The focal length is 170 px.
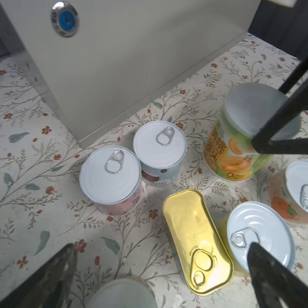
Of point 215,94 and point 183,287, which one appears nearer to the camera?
point 183,287

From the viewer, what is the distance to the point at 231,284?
214 mm

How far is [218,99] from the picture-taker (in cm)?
37.2

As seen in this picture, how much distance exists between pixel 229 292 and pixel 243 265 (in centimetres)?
6.6

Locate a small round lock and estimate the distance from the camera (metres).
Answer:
(64, 18), 0.170 metres

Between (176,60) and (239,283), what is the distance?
1.168ft

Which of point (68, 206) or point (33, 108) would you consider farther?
point (33, 108)

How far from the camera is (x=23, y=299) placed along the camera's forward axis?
0.205 ft

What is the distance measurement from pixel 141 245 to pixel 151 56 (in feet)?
0.901

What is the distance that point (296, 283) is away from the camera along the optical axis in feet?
0.208

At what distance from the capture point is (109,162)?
0.743 feet

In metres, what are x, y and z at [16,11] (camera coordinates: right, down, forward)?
(-0.113, -0.110, 0.147)

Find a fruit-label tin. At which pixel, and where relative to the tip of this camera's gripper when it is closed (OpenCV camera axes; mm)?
[242,141], offset (83, -62, 71)

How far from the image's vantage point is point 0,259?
22.3 cm

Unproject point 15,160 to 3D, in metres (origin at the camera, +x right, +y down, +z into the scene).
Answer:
(-0.222, 0.009, 0.289)

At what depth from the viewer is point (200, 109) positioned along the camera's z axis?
0.357 metres

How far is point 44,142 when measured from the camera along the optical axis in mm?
306

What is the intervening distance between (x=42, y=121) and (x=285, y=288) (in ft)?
1.250

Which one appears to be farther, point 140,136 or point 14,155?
point 14,155
